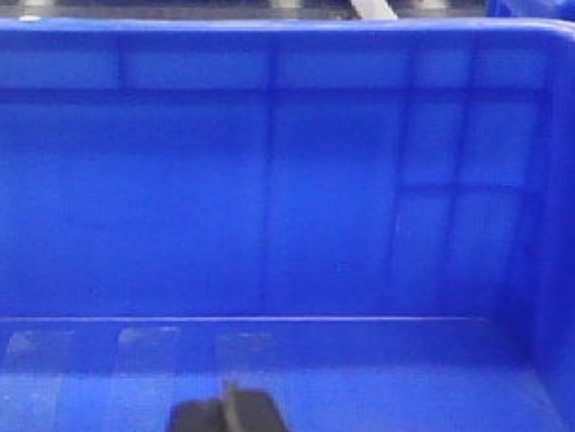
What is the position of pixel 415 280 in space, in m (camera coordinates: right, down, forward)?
(0.065, 0.033, 0.492)

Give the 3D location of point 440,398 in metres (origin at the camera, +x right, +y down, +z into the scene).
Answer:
(0.071, 0.085, 0.449)

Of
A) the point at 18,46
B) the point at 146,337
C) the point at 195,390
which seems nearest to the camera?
the point at 18,46

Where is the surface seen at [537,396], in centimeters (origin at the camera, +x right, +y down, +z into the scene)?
(11.6, 8.4, 45.4)

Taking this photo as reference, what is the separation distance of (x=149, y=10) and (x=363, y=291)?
2.249 feet

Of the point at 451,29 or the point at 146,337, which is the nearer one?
the point at 451,29

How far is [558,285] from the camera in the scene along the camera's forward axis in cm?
44.5

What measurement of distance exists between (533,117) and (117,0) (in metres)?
0.726

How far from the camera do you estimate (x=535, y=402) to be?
451mm

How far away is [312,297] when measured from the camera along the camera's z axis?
49.1 cm

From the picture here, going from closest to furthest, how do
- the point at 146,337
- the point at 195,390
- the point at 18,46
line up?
the point at 18,46 → the point at 195,390 → the point at 146,337

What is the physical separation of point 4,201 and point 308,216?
0.149 metres

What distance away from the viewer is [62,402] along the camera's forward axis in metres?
0.428

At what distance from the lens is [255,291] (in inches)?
19.11

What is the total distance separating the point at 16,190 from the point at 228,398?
36.0 cm

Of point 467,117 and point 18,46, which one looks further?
point 467,117

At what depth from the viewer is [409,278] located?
19.34 inches

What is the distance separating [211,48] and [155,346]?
15.2 cm

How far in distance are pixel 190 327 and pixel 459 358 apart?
13.6 cm

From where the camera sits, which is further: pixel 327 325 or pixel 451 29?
pixel 327 325

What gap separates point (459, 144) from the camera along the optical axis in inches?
18.14

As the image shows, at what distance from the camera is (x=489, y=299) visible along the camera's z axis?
501 mm

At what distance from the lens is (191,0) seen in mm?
1090
